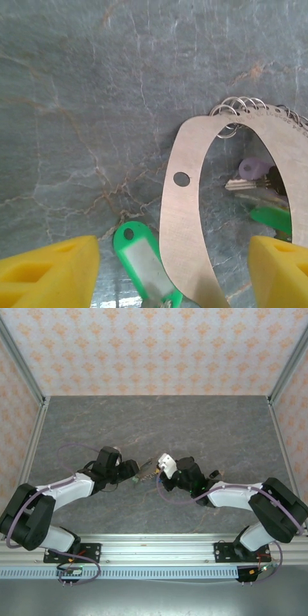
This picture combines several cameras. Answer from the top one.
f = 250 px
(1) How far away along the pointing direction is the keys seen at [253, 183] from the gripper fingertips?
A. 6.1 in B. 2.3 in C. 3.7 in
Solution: C
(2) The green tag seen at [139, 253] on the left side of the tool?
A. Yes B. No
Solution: A
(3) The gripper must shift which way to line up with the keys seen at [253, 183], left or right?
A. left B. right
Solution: B
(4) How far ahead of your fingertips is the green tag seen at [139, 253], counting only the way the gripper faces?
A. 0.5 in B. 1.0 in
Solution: B
